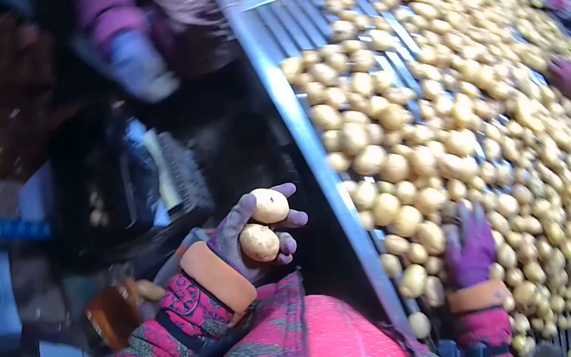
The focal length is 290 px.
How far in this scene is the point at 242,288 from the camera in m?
0.339

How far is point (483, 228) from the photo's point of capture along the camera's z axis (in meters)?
0.388

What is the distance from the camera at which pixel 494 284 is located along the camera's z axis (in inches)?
12.18

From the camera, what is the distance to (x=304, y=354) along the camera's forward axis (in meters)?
0.231

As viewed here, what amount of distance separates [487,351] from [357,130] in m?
0.406

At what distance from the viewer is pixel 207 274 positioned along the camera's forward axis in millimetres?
322

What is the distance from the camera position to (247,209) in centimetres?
33.5

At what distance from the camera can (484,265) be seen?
36.0cm

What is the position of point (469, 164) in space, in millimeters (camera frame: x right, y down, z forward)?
(329, -36, 437)

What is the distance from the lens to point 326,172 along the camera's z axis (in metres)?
0.437

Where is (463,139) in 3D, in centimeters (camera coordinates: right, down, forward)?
(32.6, -8.3, 45.4)

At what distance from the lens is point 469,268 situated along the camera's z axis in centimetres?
35.7

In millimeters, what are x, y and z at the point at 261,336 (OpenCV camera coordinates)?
(-29, 165, 267)

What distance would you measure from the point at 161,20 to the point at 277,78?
17.51 inches
